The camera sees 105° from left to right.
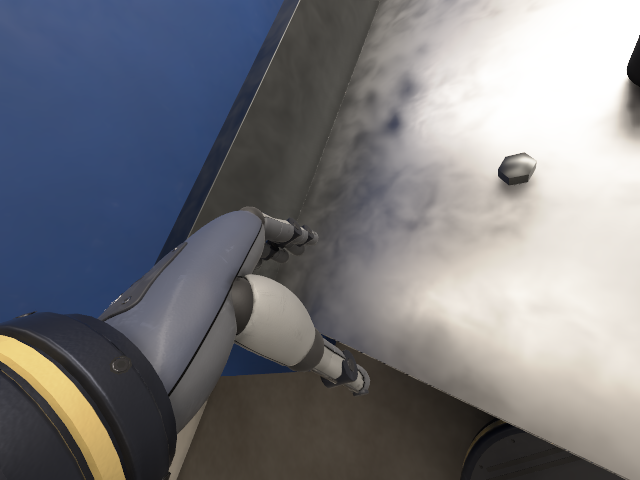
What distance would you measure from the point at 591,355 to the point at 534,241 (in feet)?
0.45

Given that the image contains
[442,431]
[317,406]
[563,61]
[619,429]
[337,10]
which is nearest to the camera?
[619,429]

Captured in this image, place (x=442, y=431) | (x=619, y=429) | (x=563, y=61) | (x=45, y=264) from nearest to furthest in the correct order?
(x=619, y=429), (x=563, y=61), (x=45, y=264), (x=442, y=431)

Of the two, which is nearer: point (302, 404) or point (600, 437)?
point (600, 437)

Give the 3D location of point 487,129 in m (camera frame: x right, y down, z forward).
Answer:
(0.284, -0.187, 0.416)

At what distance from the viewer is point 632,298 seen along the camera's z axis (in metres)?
0.26

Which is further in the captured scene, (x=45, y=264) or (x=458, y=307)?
(x=45, y=264)

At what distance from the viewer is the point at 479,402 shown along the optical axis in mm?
297

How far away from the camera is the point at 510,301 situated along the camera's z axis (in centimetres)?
31.6

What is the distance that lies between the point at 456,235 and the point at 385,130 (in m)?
0.30

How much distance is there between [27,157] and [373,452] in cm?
148.3

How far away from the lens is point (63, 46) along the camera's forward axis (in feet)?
1.57

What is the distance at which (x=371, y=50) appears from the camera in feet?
2.26

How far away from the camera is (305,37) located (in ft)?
1.81

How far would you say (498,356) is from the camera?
30.3 centimetres

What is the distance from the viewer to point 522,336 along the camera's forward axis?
29.7 cm

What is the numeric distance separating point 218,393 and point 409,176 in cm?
195.5

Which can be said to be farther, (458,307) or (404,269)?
(404,269)

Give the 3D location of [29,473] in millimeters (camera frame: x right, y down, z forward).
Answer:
(-44, 35, 37)

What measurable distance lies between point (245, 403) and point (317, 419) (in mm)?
559

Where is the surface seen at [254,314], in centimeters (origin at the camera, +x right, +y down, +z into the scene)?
(-2.5, 2.8, 9.3)

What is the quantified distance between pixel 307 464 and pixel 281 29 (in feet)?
5.62

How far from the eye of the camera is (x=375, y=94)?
61.1 cm
